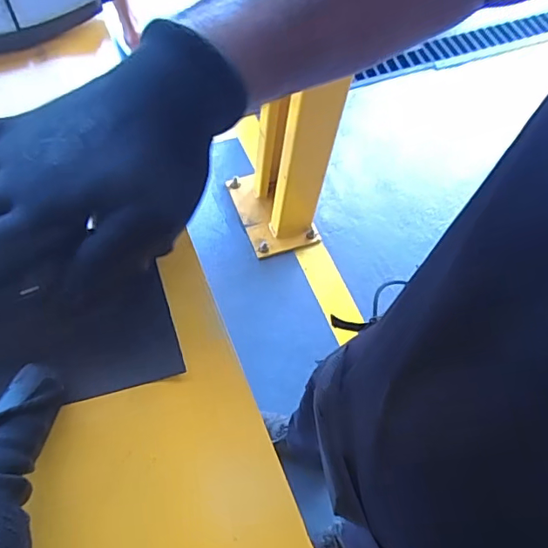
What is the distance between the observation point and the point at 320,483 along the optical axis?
1.241 m

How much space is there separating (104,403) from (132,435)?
0.020 m

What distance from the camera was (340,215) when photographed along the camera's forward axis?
181.6cm

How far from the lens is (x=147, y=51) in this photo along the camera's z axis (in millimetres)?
246

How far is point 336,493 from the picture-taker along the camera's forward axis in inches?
22.01

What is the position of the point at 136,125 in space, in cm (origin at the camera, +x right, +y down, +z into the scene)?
(-6.6, -6.7, 22.9)

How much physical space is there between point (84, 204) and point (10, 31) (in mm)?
189

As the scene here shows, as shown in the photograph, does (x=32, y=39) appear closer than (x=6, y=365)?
No

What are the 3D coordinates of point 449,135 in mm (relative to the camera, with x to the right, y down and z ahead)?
(586, -463, 1921)

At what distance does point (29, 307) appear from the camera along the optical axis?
22.4cm

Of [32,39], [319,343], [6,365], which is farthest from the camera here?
[319,343]

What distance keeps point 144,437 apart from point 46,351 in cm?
6.4

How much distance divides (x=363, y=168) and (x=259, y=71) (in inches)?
66.81

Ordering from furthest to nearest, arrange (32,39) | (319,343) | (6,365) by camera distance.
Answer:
1. (319,343)
2. (32,39)
3. (6,365)

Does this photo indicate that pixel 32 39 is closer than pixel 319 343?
Yes

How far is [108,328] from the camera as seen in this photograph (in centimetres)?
22.9

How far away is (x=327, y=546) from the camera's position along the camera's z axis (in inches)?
45.43

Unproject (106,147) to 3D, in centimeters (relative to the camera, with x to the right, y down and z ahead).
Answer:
(-7.8, -5.6, 22.4)

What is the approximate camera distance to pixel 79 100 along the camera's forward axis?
0.244m

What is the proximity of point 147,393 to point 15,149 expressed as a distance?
13.4 cm

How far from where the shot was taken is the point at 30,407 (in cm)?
18.8

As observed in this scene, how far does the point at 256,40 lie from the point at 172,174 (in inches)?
3.04

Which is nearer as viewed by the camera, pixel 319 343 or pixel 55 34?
pixel 55 34
